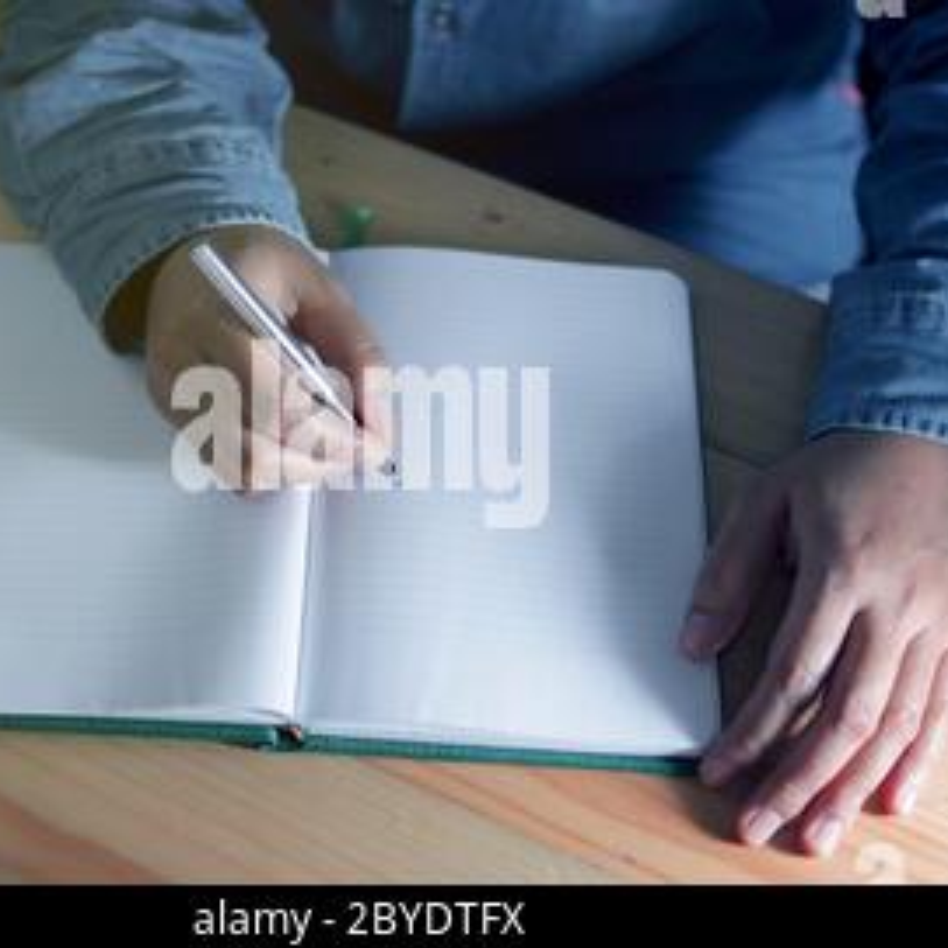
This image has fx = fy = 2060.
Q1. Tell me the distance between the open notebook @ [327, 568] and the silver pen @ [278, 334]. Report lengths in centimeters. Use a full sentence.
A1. As the crow flies, the open notebook @ [327, 568] to the silver pen @ [278, 334] is 8.9 centimeters.

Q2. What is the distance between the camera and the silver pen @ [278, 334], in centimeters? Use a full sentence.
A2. Along the camera's viewing axis, the silver pen @ [278, 334] is 76.2 centimeters out.

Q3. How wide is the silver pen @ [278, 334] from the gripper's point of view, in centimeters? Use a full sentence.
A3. For the silver pen @ [278, 334], the width is 1.0 centimeters.

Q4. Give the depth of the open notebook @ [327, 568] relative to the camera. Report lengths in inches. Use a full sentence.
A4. Along the camera's viewing axis, the open notebook @ [327, 568] is 29.4 inches out.

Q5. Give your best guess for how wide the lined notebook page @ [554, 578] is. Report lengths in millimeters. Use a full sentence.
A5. In reality, the lined notebook page @ [554, 578] is 139 millimeters wide.

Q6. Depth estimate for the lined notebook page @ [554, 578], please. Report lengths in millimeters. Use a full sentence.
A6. From where the picture was taken, the lined notebook page @ [554, 578] is about 749 millimeters away.

